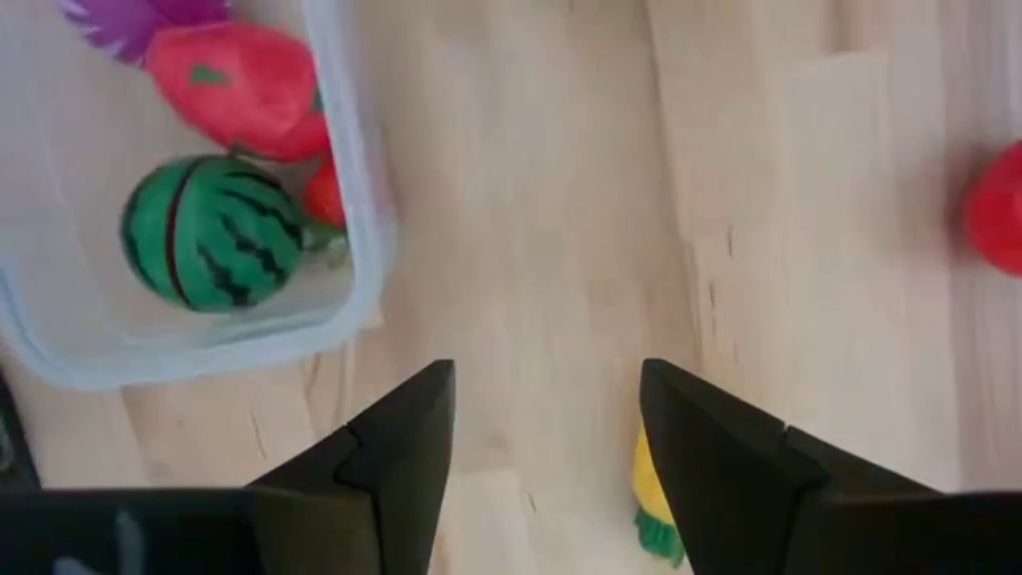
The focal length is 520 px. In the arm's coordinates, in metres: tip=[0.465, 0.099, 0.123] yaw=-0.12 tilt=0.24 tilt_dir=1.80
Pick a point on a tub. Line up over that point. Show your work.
Tub: pixel (360, 240)
Going straight down, the gripper lands at: (554, 294)
Error right in the image ≈ -0.058 m
Error up in the image ≈ 0.027 m
Image right, in the arm's axes = (cos(yaw), sin(yaw)) = (cos(-0.12), sin(-0.12)) = (0.993, -0.120)
Image up, in the arm's axes = (-sin(yaw), cos(yaw)) = (0.120, 0.993)
Move = error right × image right + error up × image up = -0.058 × (0.993, -0.120) + 0.027 × (0.120, 0.993) = (-0.054, 0.034) m
New position = tip + move = (0.465, 0.099) + (-0.054, 0.034) = (0.411, 0.133) m
Distance to move = √((-0.054)² + 0.034²) = 0.064 m
Lined up before the move (within 0.02 m)? 0.064 ≥ 0.02, so no
